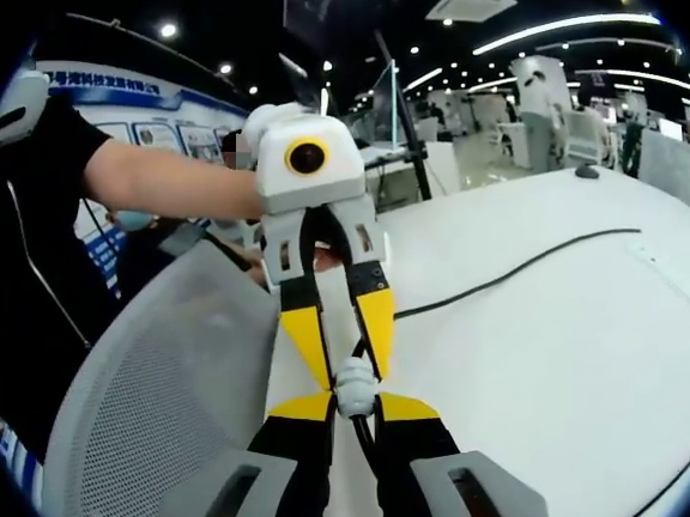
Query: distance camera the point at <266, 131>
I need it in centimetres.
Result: 15.2
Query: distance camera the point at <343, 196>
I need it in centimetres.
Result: 18.6
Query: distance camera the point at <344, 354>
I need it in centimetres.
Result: 26.8
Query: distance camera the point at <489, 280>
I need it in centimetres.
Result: 29.5
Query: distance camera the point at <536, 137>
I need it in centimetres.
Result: 240.3
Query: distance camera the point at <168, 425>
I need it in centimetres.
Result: 15.5
